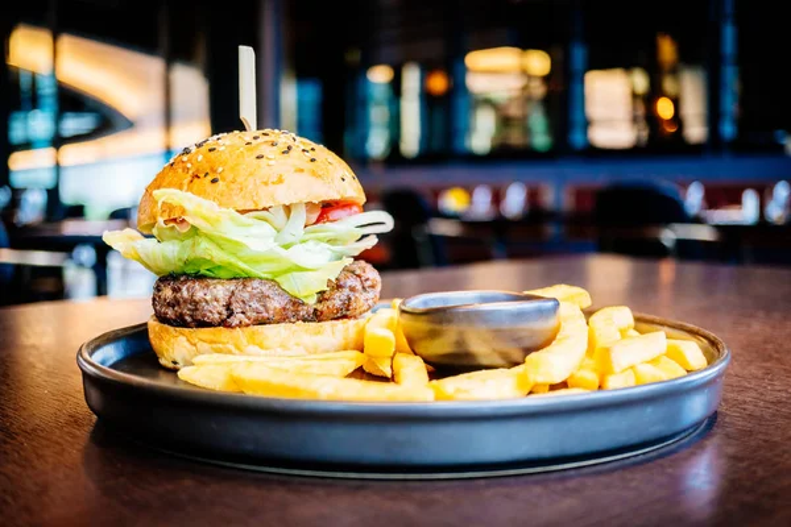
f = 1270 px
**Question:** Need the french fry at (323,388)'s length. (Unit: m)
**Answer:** Looks like 0.07 m.

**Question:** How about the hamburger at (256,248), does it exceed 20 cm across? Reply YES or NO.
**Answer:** NO.

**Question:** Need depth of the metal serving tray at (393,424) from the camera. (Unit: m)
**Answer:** Maybe 0.45 m.

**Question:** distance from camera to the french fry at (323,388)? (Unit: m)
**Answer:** Its depth is about 0.47 m.

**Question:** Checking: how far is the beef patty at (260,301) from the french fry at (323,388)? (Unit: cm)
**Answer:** It comes to 16 cm.

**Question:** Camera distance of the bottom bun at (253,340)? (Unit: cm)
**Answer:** It's 61 cm away.

